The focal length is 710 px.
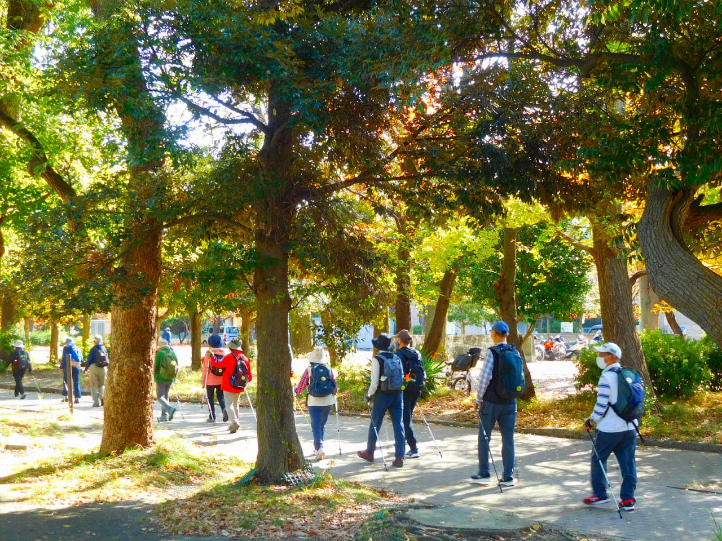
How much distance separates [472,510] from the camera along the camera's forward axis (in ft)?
24.2

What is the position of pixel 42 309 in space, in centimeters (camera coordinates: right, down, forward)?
(-382, 46, 851)

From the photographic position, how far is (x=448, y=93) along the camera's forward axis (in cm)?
938

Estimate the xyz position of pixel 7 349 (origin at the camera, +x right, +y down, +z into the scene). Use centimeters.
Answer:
(-1362, 305, 2733)

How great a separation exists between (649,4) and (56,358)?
28314mm

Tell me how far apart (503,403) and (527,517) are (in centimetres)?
171

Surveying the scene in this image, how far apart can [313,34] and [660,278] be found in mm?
4877

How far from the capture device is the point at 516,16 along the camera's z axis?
1009 centimetres

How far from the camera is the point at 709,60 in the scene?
8094 mm

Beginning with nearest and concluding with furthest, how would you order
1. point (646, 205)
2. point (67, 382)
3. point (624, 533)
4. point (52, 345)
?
point (624, 533) < point (646, 205) < point (67, 382) < point (52, 345)

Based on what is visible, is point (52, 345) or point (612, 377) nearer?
point (612, 377)

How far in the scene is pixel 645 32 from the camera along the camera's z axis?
29.3 feet

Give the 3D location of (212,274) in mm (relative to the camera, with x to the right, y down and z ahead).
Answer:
(-1770, 51, 8477)

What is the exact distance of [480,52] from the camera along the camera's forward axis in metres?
9.16

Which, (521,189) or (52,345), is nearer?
(521,189)

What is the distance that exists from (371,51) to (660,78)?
3337mm

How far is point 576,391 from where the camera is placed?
17.6m

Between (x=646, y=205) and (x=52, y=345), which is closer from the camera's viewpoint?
(x=646, y=205)

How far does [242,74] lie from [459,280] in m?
19.2

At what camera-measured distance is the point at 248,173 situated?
8680mm

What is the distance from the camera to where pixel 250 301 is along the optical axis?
12.1m

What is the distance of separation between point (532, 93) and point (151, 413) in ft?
23.1

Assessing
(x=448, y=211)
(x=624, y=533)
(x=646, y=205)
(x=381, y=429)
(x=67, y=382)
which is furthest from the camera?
(x=67, y=382)
